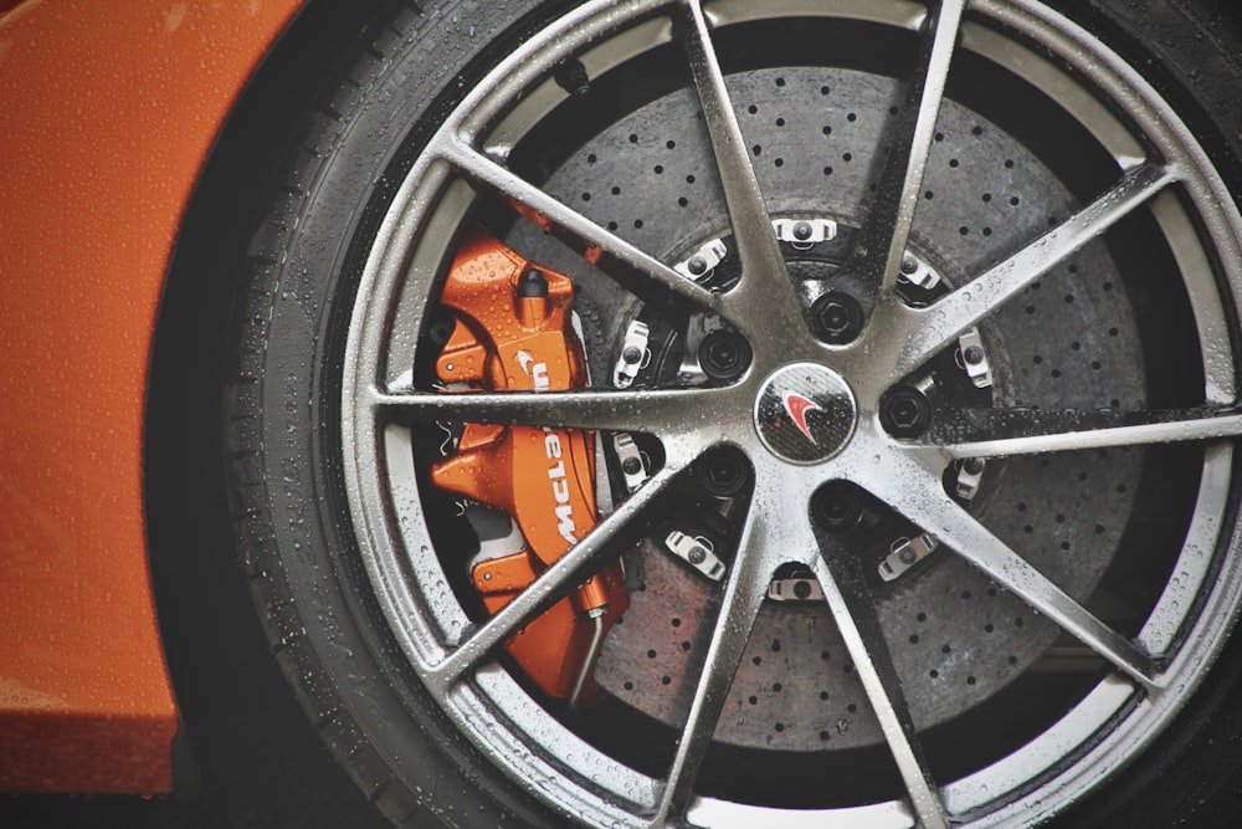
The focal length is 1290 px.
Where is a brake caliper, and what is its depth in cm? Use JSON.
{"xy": [528, 458], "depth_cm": 73.8}
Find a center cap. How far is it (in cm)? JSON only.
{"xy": [805, 413], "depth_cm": 69.5}
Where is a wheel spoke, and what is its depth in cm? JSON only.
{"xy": [562, 408], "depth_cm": 69.2}
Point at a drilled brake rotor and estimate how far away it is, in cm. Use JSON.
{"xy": [1021, 351], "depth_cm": 77.5}
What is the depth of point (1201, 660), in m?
0.703
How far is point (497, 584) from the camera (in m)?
0.753
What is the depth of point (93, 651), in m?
0.697
